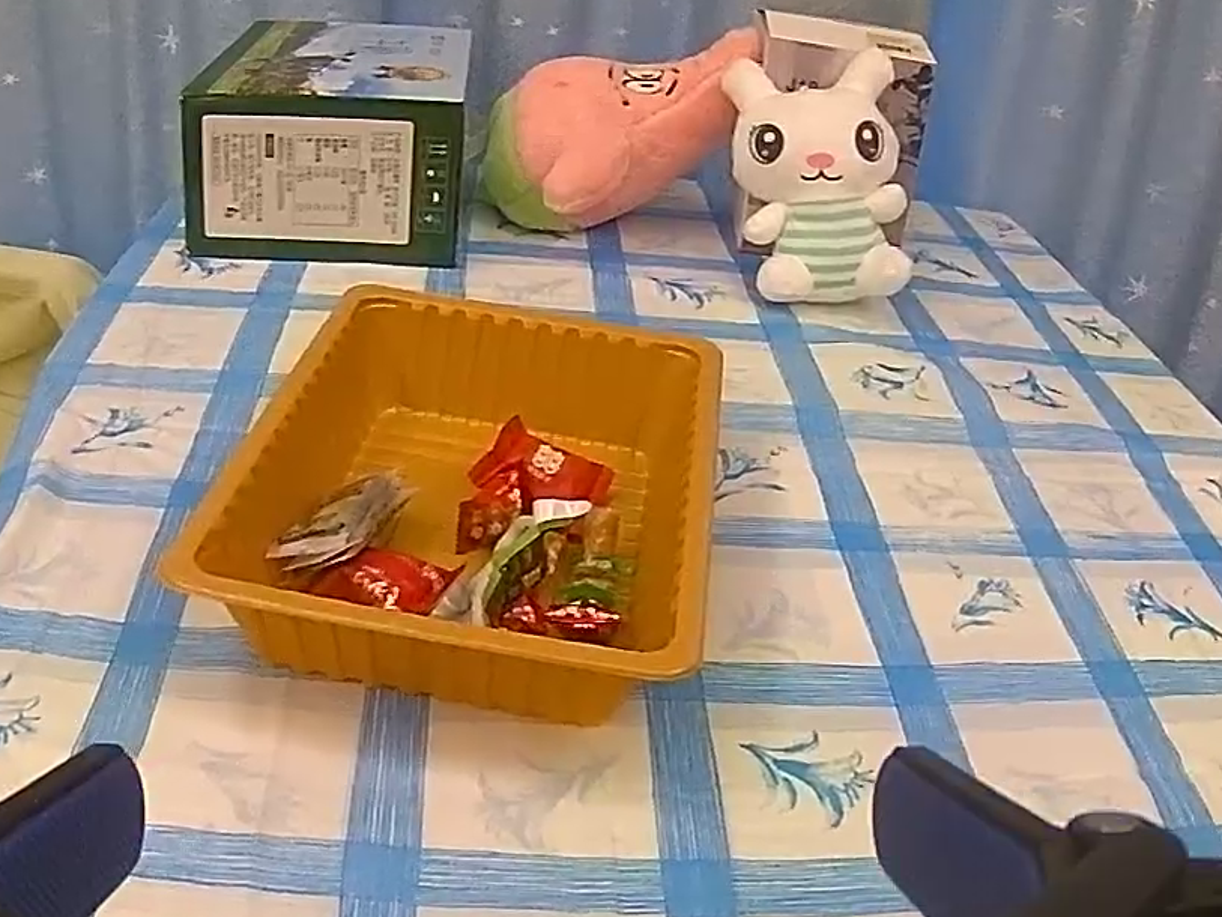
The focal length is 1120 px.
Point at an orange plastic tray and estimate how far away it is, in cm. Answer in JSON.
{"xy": [409, 384], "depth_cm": 64.8}
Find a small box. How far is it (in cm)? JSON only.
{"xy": [317, 133], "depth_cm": 75.6}
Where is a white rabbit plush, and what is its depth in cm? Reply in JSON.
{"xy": [819, 154], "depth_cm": 75.5}
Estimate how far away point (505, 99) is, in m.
0.872
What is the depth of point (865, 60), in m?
0.768
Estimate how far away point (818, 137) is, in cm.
75.5
